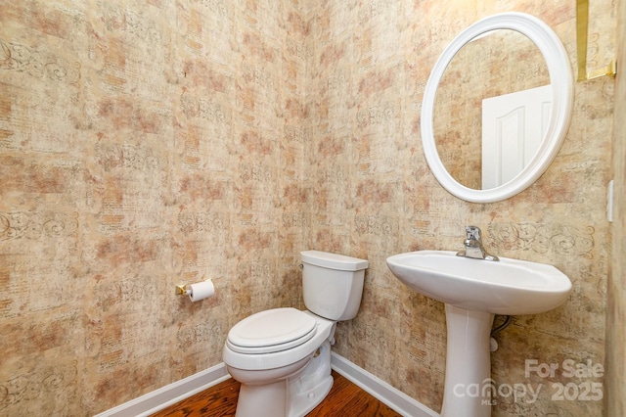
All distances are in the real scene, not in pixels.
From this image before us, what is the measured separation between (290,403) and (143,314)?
0.87 metres

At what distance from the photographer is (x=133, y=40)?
51.0 inches

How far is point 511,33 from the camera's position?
1.04 metres

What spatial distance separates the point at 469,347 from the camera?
0.99m

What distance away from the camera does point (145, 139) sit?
1.33 m

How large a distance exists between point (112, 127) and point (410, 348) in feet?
6.02

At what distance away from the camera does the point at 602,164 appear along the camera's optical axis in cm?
86

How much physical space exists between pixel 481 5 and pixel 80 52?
1.77 m

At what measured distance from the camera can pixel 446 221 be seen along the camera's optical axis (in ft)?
3.99

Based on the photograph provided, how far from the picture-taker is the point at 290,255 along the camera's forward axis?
1899 mm

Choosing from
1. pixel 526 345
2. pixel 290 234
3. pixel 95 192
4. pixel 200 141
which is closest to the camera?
pixel 526 345

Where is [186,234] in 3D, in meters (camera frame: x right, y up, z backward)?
(-0.71, -0.14, -1.45)

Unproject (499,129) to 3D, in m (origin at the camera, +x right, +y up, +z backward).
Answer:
(0.77, 0.33, -1.08)

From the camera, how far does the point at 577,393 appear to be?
905mm

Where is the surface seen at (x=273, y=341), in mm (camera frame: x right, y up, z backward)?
(-178, -596, -1174)

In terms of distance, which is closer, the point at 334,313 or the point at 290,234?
the point at 334,313

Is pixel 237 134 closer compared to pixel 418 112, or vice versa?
pixel 418 112

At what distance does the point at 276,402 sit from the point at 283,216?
1.06m

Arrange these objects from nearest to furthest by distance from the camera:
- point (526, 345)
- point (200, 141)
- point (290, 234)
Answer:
point (526, 345), point (200, 141), point (290, 234)

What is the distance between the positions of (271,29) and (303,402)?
7.50ft

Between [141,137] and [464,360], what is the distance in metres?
1.76

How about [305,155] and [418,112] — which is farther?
[305,155]

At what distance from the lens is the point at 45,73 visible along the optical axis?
1105 mm
